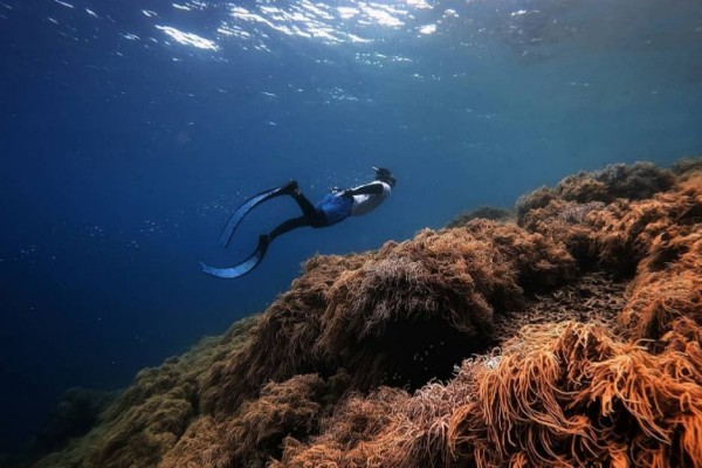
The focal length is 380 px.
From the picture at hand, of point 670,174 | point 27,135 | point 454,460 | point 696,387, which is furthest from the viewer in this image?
point 27,135

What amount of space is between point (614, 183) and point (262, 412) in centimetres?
843

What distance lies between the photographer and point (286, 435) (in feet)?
13.3

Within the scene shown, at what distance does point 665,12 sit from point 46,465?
3805cm

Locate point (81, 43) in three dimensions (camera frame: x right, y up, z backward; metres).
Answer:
(-17.83, 12.57, -24.80)

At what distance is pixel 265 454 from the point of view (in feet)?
12.9

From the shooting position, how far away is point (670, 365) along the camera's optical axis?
7.05 ft

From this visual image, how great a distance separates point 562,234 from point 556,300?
1286 mm

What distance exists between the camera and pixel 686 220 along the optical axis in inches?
173

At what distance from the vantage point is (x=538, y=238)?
522 centimetres

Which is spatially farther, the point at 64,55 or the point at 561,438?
the point at 64,55

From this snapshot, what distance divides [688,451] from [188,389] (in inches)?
295

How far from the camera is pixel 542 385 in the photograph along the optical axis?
207 cm

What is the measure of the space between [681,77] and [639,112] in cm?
1492

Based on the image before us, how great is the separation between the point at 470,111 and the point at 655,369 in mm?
50519

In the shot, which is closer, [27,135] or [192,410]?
[192,410]

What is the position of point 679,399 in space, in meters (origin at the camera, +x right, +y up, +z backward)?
(1.57, -0.79, -1.79)

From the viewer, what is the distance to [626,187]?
7.89m

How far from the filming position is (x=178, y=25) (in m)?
24.2

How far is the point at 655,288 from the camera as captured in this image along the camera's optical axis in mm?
3078

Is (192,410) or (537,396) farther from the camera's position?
(192,410)

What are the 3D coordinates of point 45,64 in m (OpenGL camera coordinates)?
(-21.80, 12.04, -26.72)

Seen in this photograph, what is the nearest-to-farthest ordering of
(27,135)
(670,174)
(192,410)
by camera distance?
1. (192,410)
2. (670,174)
3. (27,135)
